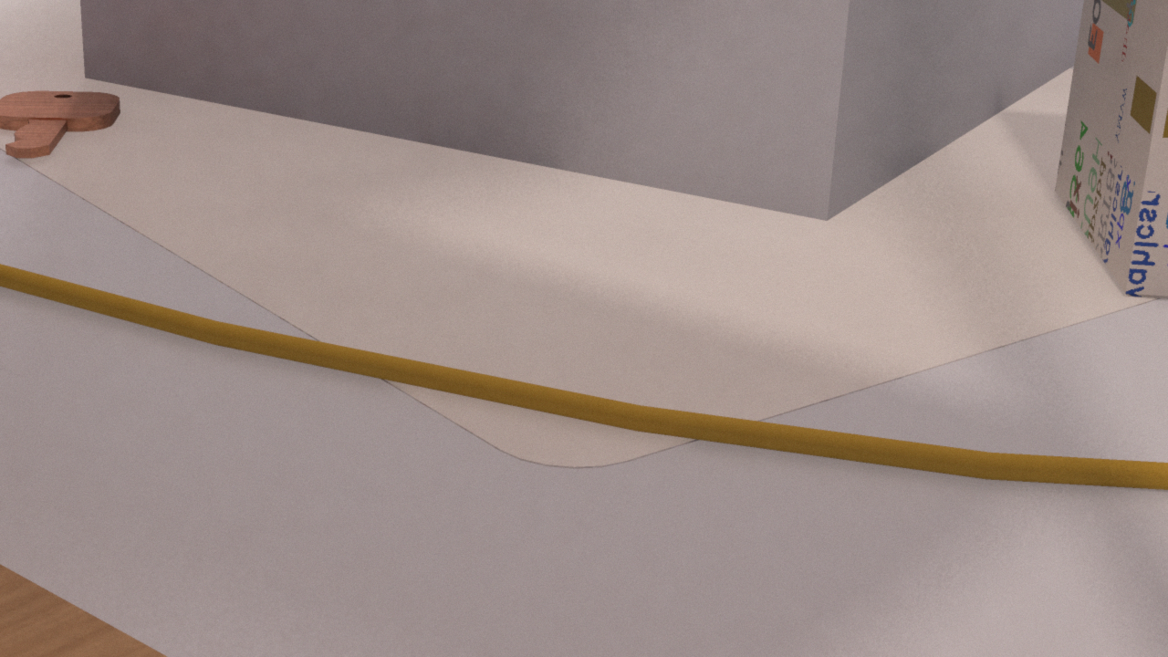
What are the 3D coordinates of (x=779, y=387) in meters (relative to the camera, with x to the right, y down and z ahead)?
(0.029, 0.009, 0.245)

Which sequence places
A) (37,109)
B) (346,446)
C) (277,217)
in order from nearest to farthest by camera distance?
1. (346,446)
2. (277,217)
3. (37,109)

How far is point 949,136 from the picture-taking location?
1.283 feet

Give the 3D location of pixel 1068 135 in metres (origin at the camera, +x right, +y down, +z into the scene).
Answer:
(0.101, -0.040, 0.344)

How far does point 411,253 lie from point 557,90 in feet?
0.228

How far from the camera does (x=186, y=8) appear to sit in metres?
0.393

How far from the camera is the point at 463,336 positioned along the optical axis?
258 mm

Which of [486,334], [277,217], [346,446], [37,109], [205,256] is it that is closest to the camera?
[346,446]

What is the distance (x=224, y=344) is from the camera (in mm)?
248

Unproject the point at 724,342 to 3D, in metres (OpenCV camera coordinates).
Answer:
(0.022, 0.002, 0.261)

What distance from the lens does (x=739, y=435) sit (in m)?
0.223

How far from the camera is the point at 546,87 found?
350mm

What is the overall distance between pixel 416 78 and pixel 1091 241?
0.487ft

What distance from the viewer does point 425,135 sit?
36.9cm

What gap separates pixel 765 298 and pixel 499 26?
104mm

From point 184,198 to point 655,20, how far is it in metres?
0.100

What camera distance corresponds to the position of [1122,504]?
21.3 centimetres

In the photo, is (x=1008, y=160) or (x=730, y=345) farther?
(x=1008, y=160)

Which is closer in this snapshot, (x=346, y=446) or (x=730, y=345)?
(x=346, y=446)

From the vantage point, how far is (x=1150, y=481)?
21.6 centimetres

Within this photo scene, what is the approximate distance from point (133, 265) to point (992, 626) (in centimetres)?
16.4

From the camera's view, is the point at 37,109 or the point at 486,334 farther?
the point at 37,109

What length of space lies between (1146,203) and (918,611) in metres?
0.128
